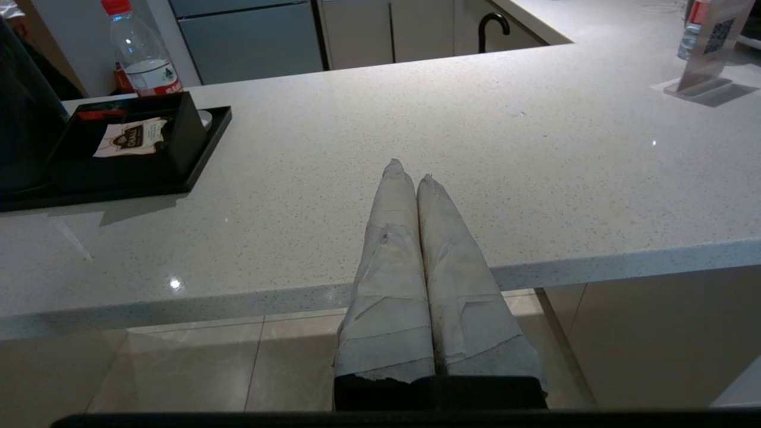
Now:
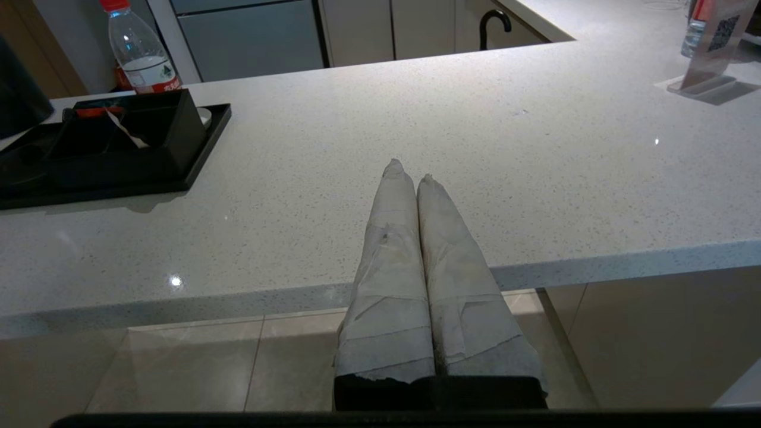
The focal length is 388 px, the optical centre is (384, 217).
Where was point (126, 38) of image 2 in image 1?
[128, 41]
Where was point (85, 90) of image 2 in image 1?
[85, 93]
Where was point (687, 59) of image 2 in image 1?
[683, 62]
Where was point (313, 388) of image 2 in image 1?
[313, 390]
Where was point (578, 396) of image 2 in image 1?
[577, 396]
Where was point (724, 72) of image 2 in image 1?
[720, 75]
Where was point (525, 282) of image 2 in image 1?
[524, 282]
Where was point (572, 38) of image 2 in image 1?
[570, 41]
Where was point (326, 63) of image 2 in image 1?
[325, 65]
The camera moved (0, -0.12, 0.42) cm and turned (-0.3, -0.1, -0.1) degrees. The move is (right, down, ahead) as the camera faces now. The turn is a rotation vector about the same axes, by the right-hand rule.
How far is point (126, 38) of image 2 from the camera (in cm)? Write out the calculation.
Same point in image 1: (128, 41)
Lens distortion: small
Without the rotation = (128, 41) rotated by (0.3, 0.1, 0.1) degrees = (129, 38)
Disparity in x = 129 - 126 = 3 px, too small to triangulate
Estimated depth ≈ 52.5 cm
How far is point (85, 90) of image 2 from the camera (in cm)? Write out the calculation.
Same point in image 1: (85, 93)
Lens distortion: small
Without the rotation = (85, 93) rotated by (0.3, 0.1, 0.1) degrees = (86, 90)
Disparity in x = 86 - 85 = 1 px, too small to triangulate
Estimated depth ≈ 274.3 cm
